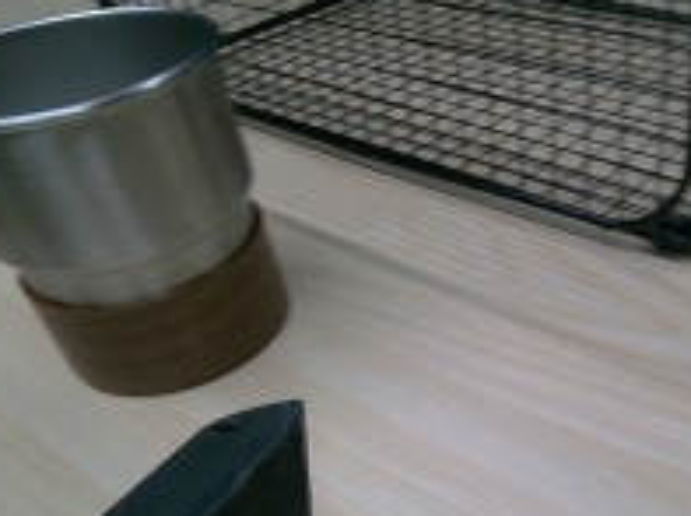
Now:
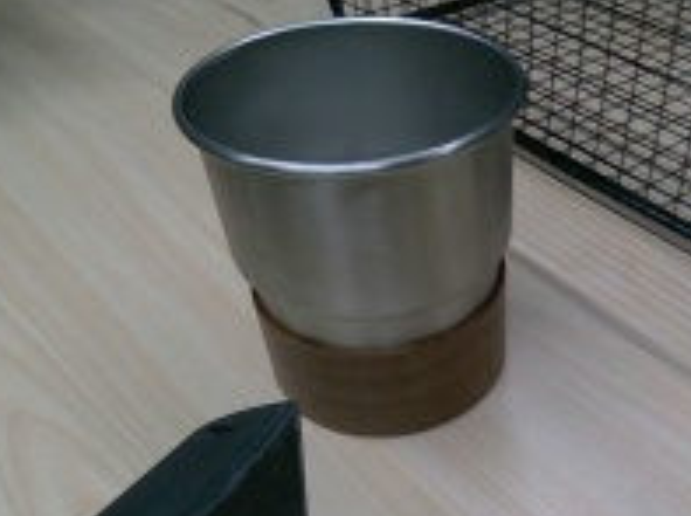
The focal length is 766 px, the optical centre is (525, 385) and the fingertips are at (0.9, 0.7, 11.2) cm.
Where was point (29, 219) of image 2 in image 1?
out of view
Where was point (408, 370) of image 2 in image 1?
[176, 318]
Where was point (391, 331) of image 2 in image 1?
[151, 281]
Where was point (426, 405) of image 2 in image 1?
[205, 353]
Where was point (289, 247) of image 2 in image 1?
[31, 213]
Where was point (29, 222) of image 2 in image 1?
out of view
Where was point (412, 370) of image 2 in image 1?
[179, 318]
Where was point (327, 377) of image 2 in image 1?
[99, 339]
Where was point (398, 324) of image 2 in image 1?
[154, 272]
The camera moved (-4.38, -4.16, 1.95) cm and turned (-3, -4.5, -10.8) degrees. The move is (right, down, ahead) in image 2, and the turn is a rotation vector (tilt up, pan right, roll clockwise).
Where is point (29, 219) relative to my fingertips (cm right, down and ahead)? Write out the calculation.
Match in image 1: out of view, so can't triangulate
Depth by eye ≈ 27.7 cm
Right of the camera ≈ -18.1 cm
Down from the camera ≈ -6.1 cm
From the fingertips = (right, down, depth) − fingertips = (-18.1, -6.1, 27.7) − (0.9, 0.7, 11.2) = (-19.0, -6.8, 16.5) cm
Between the fingers? no
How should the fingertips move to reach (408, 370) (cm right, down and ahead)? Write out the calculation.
Match in image 1: (176, 318)
Lens distortion: small
With the camera's turn undone = (176, 318) rotated by (3, 4.5, 10.8) degrees = (265, 223)
Disparity in y = 223 − 370 = -147 px
Pixels from centre = 223 − 385 = -162 px
Depth = (focal length × move down − pixels from centre × move ahead) ÷ disparity = (766 × (-4.16) − (-162) × 1.95) ÷ (-147) = (-3186.56 − (-315.9)) ÷ (-147) = -2870.66 ÷ (-147) = 19.5 cm
Right of the camera = (x − centre x) × depth ÷ focal length = (408 − 525) × 19.5 ÷ 766 = -3.0 cm
Down from the camera = (y − centre y) × depth ÷ focal length = (370 − 385) × 19.5 ÷ 766 = -0.4 cm
From the fingertips = (right, down, depth) − fingertips = (-3.0, -0.4, 19.5) − (0.9, 0.7, 11.2) = (-3.9, -1.1, 8.3) cm
Between the fingers? no
